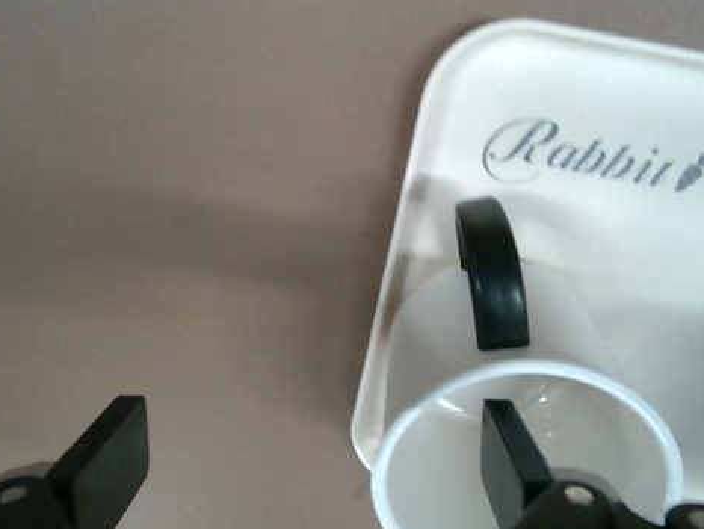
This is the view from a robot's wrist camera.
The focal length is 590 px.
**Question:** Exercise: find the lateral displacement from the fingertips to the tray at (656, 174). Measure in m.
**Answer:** right by 0.130

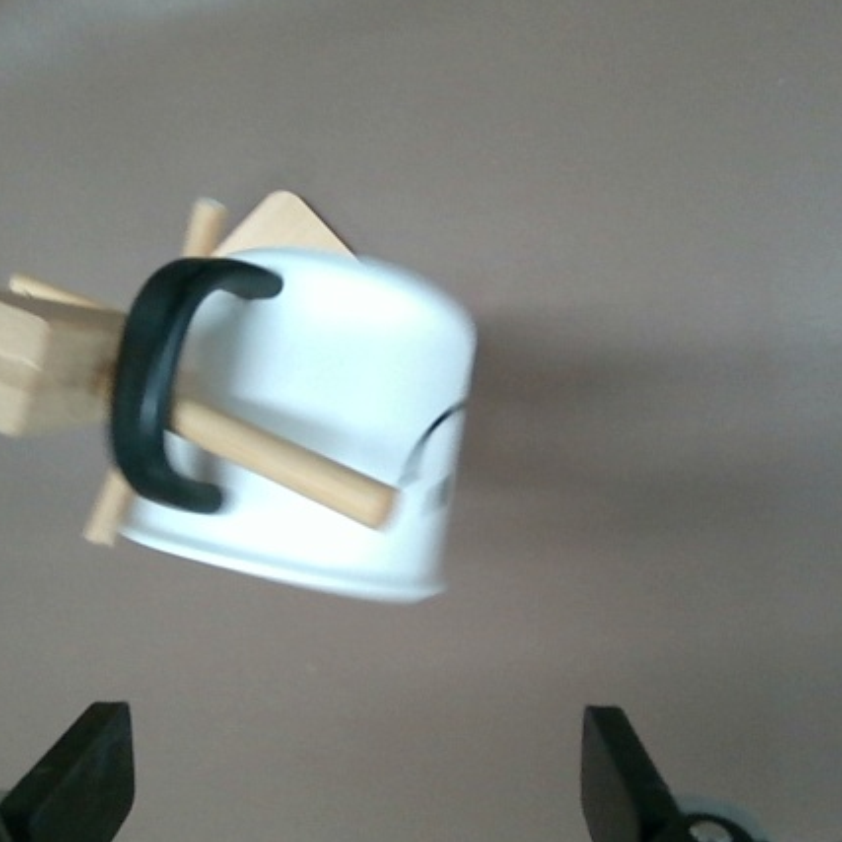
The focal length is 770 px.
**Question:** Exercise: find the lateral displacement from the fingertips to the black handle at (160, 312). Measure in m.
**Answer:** left by 0.045

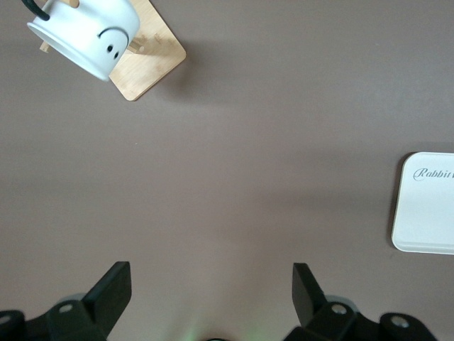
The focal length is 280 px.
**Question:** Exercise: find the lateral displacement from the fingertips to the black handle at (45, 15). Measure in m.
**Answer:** left by 0.174

